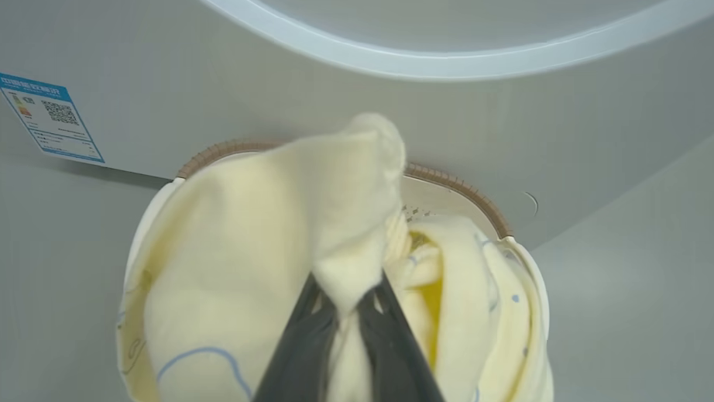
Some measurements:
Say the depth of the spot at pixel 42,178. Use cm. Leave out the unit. 40
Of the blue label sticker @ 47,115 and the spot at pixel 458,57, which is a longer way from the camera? blue label sticker @ 47,115
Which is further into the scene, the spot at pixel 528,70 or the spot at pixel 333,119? spot at pixel 333,119
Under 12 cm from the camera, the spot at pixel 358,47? no
